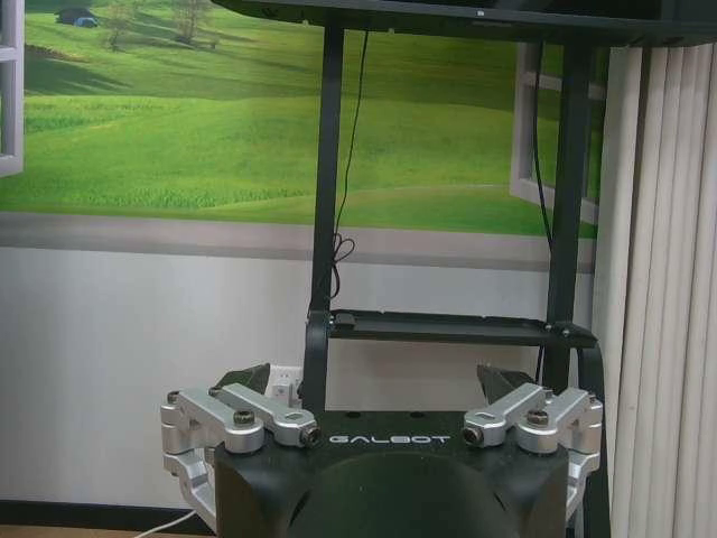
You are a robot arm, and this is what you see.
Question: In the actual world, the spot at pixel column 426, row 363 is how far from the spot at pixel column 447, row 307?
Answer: 14.6 centimetres

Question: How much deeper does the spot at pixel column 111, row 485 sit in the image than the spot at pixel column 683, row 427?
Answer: 16.3 centimetres

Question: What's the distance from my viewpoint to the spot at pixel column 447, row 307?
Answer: 106.1 centimetres

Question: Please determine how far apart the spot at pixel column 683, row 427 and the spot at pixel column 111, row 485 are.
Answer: 133.1 centimetres

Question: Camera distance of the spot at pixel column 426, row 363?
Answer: 106.7 centimetres

